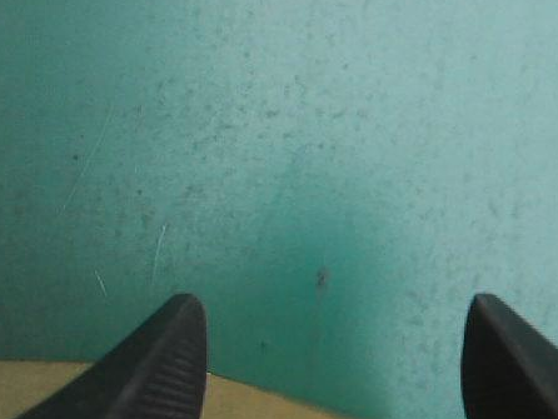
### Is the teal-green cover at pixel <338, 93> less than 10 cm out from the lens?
no

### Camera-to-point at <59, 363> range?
27.6 cm

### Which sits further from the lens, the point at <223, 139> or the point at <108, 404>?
the point at <223, 139>

